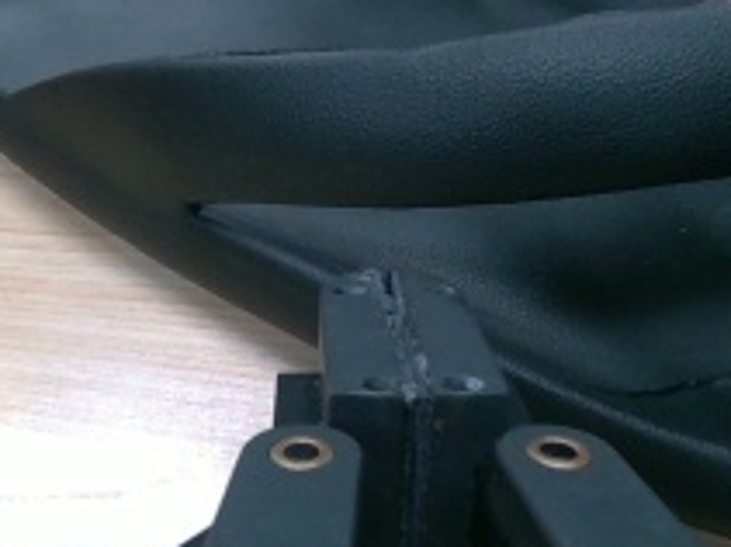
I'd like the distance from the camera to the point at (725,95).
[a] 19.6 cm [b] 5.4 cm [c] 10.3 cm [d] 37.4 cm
[c] 10.3 cm
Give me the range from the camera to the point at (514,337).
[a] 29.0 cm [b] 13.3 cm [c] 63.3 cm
[b] 13.3 cm
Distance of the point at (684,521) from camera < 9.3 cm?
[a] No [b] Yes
[a] No
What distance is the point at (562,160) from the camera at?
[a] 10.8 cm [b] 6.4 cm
[a] 10.8 cm
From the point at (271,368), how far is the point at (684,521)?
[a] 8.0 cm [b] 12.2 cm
[a] 8.0 cm
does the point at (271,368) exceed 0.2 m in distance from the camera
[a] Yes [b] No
[b] No
